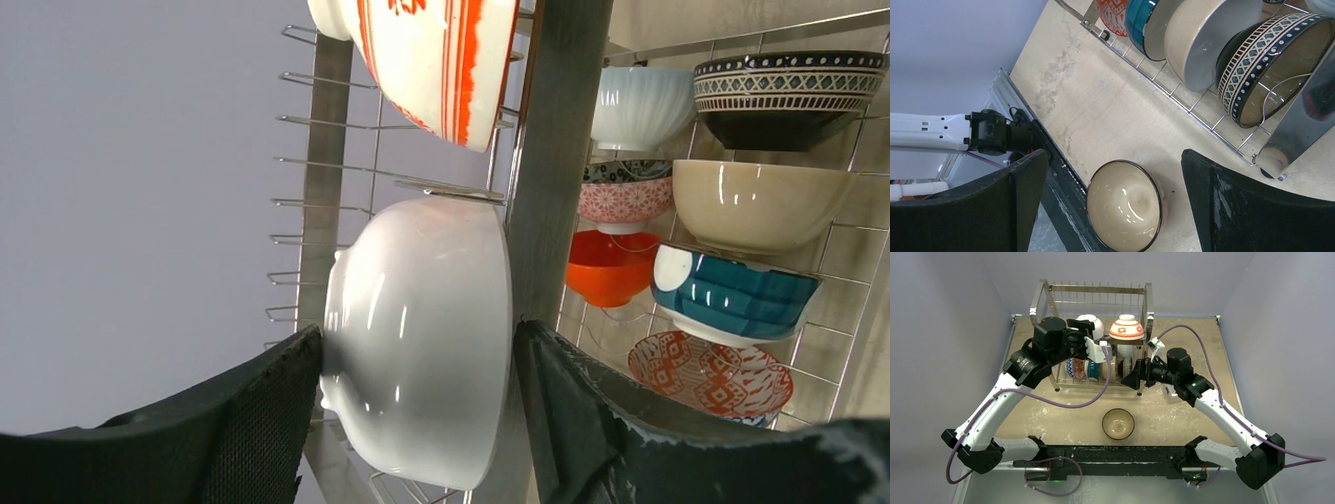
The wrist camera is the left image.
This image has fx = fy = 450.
### How far is the dark patterned bowl seen at x=789, y=100 laterally from where the fingertips are, in meters? A rough figure will do.
It comes to 0.22 m to the right.

### Forward gap along the approach axis between gripper tips and the teal bowl seen at x=735, y=299, in meters? A rough figure will do.
0.10 m more.

### How far across, left or right, is the teal bowl seen at x=735, y=299 from the jaws, in meters? A rough figure will do.
0.20 m to the right to line up with the teal bowl seen at x=735, y=299.

